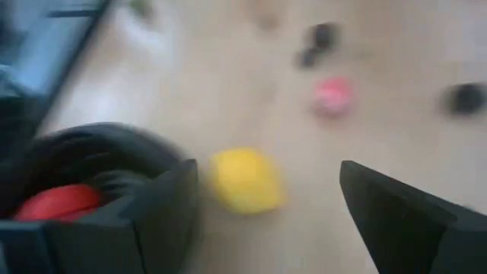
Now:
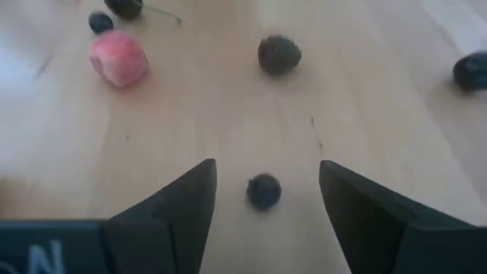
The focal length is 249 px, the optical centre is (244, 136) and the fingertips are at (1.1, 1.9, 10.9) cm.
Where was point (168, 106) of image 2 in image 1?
[367, 135]
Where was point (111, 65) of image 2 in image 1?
[334, 104]
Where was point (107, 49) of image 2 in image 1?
[332, 92]
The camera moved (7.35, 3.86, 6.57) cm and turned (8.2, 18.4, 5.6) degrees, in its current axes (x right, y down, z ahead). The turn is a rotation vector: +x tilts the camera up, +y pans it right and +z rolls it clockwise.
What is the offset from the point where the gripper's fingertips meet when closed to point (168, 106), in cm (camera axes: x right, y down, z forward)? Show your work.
In image 1: (367, 135)
Lens distortion: small
With the camera's turn undone = (367, 135) rotated by (-8.2, -18.4, -5.6) degrees = (280, 162)
Disparity in x = 280 - 168 = 112 px
Pixels from centre = 280 - 244 = 36 px
Depth = (focal length × move right - pixels from centre × move ahead) / disparity = (249 × 7.35 - 36 × 6.57) / 112 = (1830.15 - 236.52) / 112 = 1593.63 / 112 = 14.2 cm
Right of the camera = (x - centre x) × depth / focal length = (168 - 244) × 14.2 / 249 = -4.3 cm
Down from the camera = (y - centre y) × depth / focal length = (106 - 136) × 14.2 / 249 = -1.7 cm
From the fingertips = (right, down, depth) - fingertips = (-4.3, -1.7, 14.2) - (1.1, 1.9, 10.9) = (-5.4, -3.6, 3.3) cm
Between the fingers? no
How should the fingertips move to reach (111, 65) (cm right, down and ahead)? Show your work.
In image 1: (334, 104)
Lens distortion: small
With the camera's turn undone = (334, 104) rotated by (-8.2, -18.4, -5.6) degrees = (248, 137)
Disparity in x = 248 - 111 = 137 px
Pixels from centre = 248 - 244 = 4 px
Depth = (focal length × move right - pixels from centre × move ahead) / disparity = (249 × 7.35 - 4 × 6.57) / 137 = (1830.15 - 26.28) / 137 = 1803.87 / 137 = 13.2 cm
Right of the camera = (x - centre x) × depth / focal length = (111 - 244) × 13.2 / 249 = -7.1 cm
Down from the camera = (y - centre y) × depth / focal length = (65 - 136) × 13.2 / 249 = -3.8 cm
From the fingertips = (right, down, depth) - fingertips = (-7.1, -3.8, 13.2) - (1.1, 1.9, 10.9) = (-8.2, -5.7, 2.3) cm
Between the fingers? no
